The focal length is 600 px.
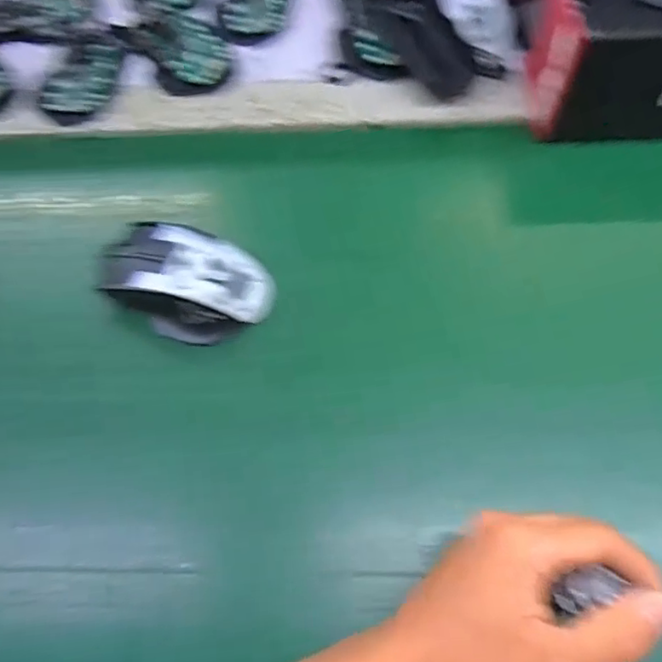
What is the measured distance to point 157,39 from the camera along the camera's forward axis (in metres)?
0.52

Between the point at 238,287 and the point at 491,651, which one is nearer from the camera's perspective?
the point at 491,651

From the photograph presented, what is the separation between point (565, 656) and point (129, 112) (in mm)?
466

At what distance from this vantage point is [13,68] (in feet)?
1.67

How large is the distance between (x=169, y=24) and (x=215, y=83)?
0.08 m

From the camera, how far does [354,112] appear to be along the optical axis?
48.7cm

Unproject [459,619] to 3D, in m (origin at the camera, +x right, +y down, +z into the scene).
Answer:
(0.055, 0.124, 0.260)

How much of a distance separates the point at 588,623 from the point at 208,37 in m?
0.51

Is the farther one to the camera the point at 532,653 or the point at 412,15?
the point at 412,15

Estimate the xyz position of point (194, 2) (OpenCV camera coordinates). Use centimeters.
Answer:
(-12.5, -29.7, 54.1)

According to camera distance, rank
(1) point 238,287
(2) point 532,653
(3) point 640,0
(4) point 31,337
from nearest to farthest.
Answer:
1. (2) point 532,653
2. (1) point 238,287
3. (4) point 31,337
4. (3) point 640,0

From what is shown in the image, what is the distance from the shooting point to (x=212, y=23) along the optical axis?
1.746 feet

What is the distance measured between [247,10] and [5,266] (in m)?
0.31

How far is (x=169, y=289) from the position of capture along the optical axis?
0.38m

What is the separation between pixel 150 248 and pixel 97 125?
15.8 centimetres

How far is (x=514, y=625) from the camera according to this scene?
25.4 cm

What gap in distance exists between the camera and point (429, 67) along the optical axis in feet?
1.62

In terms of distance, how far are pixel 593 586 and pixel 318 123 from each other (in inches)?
14.71

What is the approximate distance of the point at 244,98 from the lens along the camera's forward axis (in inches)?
19.48

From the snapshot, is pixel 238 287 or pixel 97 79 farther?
pixel 97 79

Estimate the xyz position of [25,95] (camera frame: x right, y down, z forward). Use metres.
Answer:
(-0.257, -0.197, 0.491)

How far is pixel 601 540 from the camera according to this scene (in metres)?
0.27

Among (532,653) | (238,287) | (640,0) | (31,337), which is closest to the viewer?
(532,653)
